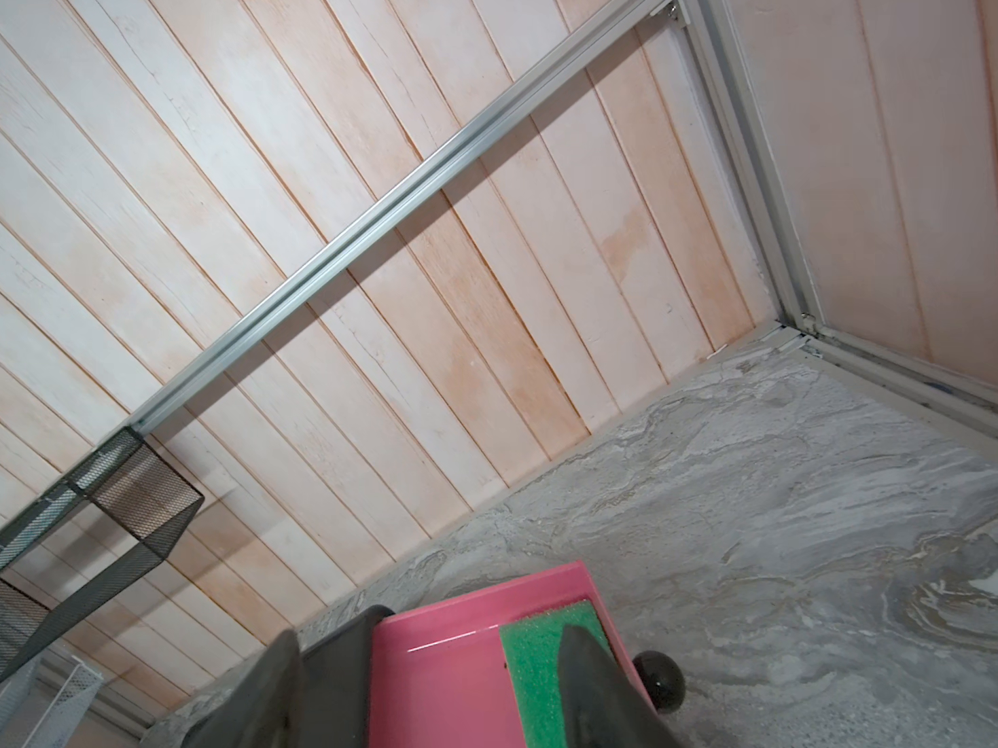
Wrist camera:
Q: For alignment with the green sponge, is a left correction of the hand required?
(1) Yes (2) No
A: 2
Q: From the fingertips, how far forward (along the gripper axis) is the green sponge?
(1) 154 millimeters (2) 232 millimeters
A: 1
